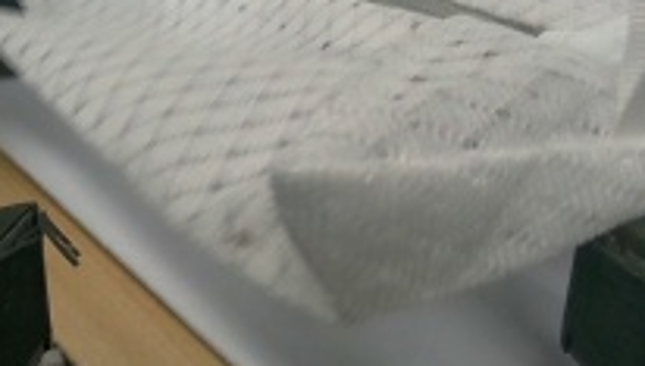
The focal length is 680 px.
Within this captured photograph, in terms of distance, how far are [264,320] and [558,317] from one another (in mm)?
65

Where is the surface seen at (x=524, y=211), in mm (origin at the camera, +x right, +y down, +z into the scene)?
(26, 4, 91)

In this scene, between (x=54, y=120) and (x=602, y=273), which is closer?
(x=602, y=273)

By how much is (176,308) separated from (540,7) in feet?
0.363

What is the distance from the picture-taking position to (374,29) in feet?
0.546

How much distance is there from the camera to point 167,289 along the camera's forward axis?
0.170 metres

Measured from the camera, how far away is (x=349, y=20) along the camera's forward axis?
169 millimetres

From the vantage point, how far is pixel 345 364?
150 millimetres

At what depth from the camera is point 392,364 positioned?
0.480ft

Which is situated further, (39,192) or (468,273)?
(39,192)

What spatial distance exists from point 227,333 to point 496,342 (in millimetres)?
61

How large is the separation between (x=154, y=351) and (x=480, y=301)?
0.265 ft

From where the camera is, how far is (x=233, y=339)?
0.160 meters

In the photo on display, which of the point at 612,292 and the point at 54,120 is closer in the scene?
the point at 612,292

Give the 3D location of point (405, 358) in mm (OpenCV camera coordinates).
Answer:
(17, 37, 146)

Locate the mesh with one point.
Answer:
[371,229]

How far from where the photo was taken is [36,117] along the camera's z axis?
202 millimetres

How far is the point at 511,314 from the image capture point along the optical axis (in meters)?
0.137
